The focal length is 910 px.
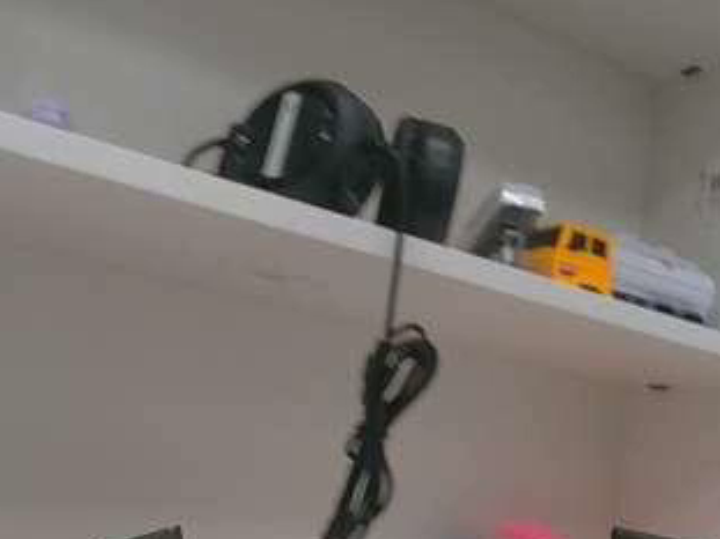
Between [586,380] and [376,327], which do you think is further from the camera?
[586,380]

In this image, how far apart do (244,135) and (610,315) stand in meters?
0.28

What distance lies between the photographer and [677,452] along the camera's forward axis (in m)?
0.89

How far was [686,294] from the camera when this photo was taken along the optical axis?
0.82m

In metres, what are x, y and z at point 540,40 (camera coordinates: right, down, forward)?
(0.184, -0.232, 0.942)

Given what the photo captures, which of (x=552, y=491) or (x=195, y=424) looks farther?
(x=552, y=491)

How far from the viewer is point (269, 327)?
750mm

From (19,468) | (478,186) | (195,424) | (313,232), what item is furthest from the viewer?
(478,186)

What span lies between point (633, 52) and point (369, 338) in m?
0.43

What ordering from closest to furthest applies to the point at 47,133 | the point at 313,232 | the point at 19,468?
the point at 47,133
the point at 313,232
the point at 19,468

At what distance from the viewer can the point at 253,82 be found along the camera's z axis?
0.77m

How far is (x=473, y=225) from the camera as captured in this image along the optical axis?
0.72 m

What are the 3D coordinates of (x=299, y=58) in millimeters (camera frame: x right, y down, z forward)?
(-52, -180, 793)

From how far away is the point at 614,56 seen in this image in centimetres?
98.3

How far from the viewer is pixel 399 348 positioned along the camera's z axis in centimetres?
48.6

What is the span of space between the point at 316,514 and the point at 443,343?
0.20m

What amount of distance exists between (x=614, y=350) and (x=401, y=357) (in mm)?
316

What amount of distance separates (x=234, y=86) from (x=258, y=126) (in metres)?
0.19

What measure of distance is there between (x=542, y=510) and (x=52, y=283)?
517 mm

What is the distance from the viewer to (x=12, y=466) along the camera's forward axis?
0.64m

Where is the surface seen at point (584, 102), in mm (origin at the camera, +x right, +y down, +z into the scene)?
(236, -174, 967)

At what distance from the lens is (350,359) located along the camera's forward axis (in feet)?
2.58

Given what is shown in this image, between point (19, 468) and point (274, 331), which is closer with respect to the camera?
point (19, 468)
